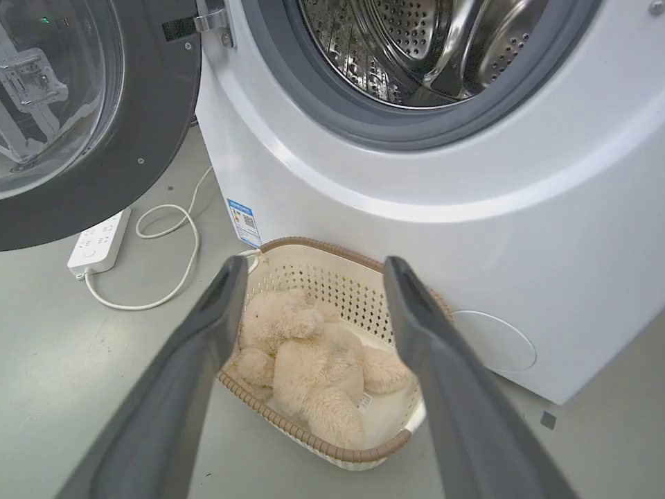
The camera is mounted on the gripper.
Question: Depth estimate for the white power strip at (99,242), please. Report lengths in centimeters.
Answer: 74.0 cm

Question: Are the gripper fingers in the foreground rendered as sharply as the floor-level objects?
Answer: No, the gripper fingers appear blurred, whereas the objects beyond them are in clearer focus.

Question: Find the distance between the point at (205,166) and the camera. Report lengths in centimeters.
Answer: 100.9 cm

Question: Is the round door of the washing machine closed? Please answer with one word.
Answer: No

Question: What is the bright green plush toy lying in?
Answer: The plush toy is cream-coloured, not green; it lies in a basket.

